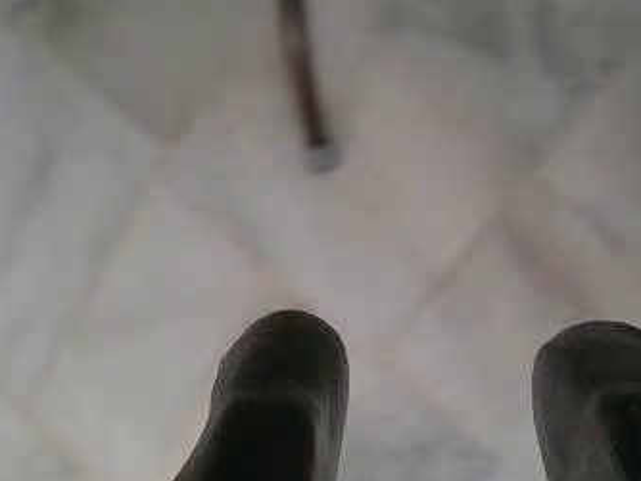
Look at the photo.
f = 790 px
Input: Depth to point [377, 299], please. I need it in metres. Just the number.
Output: 0.604
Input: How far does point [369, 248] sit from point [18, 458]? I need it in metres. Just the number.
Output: 0.354
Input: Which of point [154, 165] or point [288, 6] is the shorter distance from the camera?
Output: point [288, 6]
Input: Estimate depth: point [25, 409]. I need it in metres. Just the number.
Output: 0.679
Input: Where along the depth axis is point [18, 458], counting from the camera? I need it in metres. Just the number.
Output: 0.675
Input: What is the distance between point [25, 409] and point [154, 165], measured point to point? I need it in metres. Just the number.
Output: 0.236
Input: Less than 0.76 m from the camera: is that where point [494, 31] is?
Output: yes
